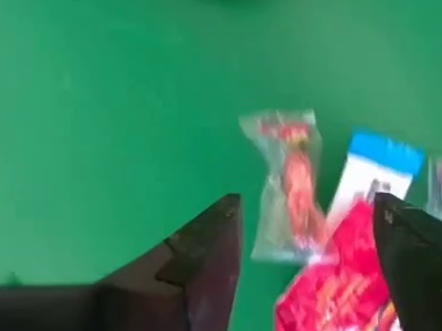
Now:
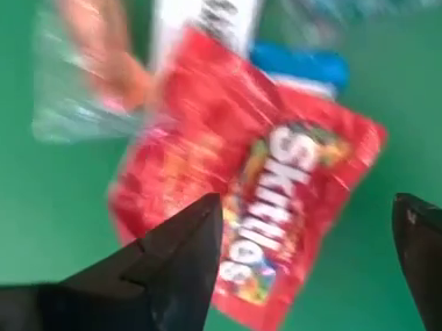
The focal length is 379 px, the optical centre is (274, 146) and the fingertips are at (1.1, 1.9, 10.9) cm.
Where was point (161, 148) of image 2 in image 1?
[321, 274]
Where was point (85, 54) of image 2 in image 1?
[290, 203]
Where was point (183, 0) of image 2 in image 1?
[358, 179]
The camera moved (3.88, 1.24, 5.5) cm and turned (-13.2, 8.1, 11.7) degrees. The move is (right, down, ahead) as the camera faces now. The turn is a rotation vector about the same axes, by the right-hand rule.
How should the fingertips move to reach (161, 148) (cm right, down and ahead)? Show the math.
Same point in image 1: (321, 274)
Lens distortion: small
Corrected for the turn = (321, 274) rotated by (13.2, -8.1, -11.7) degrees = (281, 176)
Parallax in x = 281 − 161 = 120 px
Pixels from centre = 281 − 274 = 7 px
Depth = (focal length × move right − pixels from centre × move ahead) ÷ parallax = (379 × 3.88 − 7 × 5.5) ÷ 120 = (1470.52 − 38.5) ÷ 120 = 1432.02 ÷ 120 = 11.9 cm
Right of the camera = (x − centre x) × depth ÷ focal length = (161 − 274) × 11.9 ÷ 379 = -3.5 cm
Down from the camera = (y − centre y) × depth ÷ focal length = (148 − 146) × 11.9 ÷ 379 = 0.1 cm
Offset = (right, down, depth) − fingertips = (-3.5, 0.1, 11.9) − (1.1, 1.9, 10.9) = (-4.6, -1.8, 1.0) cm
Would the fingertips close on that exact spot? no
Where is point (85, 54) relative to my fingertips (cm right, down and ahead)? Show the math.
Same point in image 1: (290, 203)
Lens distortion: small
Corrected for the turn = (290, 203) rotated by (13.2, -8.1, -11.7) degrees = (239, 117)
Parallax in x = 239 − 85 = 154 px
Pixels from centre = 239 − 274 = -35 px
Depth = (focal length × move right − pixels from centre × move ahead) ÷ parallax = (379 × 3.88 − (-35) × 5.5) ÷ 154 = (1470.52 − (-192.5)) ÷ 154 = 1663.02 ÷ 154 = 10.8 cm
Right of the camera = (x − centre x) × depth ÷ focal length = (85 − 274) × 10.8 ÷ 379 = -5.4 cm
Down from the camera = (y − centre y) × depth ÷ focal length = (54 − 146) × 10.8 ÷ 379 = -2.6 cm
Offset = (right, down, depth) − fingertips = (-5.4, -2.6, 10.8) − (1.1, 1.9, 10.9) = (-6.5, -4.5, -0.1) cm
Would the fingertips close on that exact spot? no
